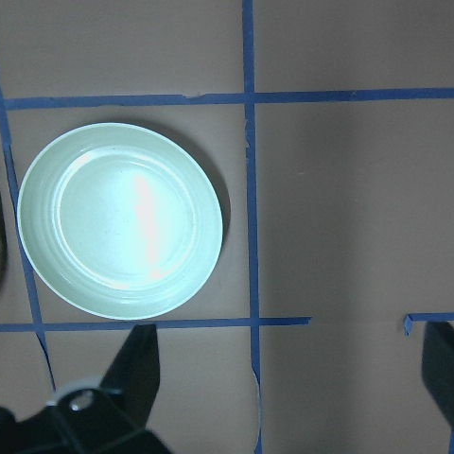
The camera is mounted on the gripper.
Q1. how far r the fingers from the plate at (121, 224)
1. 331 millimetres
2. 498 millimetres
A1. 1

